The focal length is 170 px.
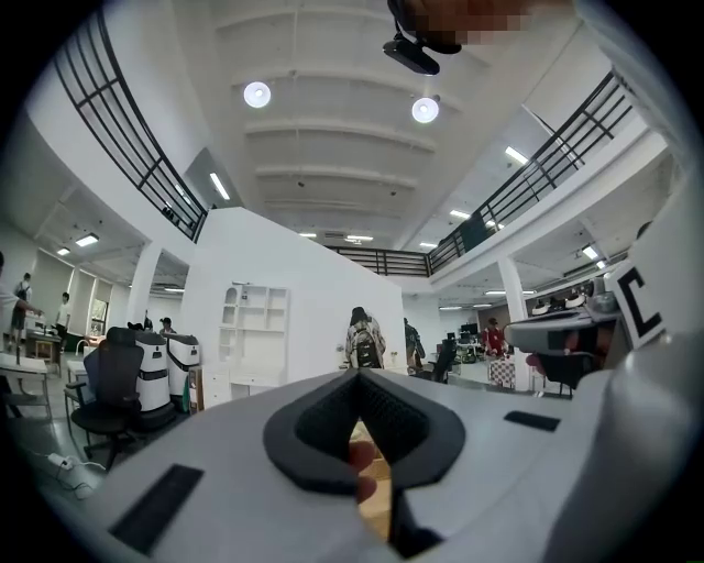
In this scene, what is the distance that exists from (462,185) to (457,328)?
570.1cm

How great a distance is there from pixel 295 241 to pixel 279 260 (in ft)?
1.473

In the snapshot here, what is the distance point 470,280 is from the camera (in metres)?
3.676

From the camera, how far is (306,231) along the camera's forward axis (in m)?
7.617

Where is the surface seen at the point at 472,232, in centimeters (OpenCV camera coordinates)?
(271.4, -114.1, 322.9)

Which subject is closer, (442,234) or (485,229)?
(485,229)

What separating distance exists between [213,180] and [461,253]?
7.775 metres

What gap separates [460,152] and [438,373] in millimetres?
5014

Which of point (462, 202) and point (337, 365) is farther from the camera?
point (462, 202)

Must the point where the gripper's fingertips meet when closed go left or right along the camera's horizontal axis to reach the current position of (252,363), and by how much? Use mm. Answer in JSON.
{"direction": "left", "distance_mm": 1536}

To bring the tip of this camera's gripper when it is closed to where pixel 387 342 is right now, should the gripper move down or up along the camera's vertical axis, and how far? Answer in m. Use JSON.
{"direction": "down", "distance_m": 0.923}

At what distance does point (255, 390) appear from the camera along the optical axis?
212.2cm

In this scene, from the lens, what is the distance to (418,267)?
4.782 meters

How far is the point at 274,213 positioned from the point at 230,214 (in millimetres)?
3909

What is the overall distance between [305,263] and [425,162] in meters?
4.893

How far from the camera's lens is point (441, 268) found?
410.2cm

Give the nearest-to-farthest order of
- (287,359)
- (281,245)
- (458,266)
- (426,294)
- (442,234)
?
(287,359) → (281,245) → (458,266) → (426,294) → (442,234)

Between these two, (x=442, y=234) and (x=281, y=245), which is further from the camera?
(x=442, y=234)

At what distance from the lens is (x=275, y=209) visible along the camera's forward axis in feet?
20.197

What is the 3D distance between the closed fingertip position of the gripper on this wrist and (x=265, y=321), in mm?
2572

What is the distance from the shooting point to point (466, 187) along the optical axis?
4621 millimetres

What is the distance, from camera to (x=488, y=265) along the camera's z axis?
8.977 feet

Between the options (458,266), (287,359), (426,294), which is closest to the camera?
(287,359)

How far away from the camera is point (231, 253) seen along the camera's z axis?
2660 millimetres

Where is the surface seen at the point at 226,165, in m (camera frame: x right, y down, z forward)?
(-3.429, -3.163, 3.262)

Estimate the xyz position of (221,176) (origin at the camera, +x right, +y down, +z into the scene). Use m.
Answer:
(-3.784, -3.057, 3.542)

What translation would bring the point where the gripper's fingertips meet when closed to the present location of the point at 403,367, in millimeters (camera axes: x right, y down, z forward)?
(804, 1341, 2362)
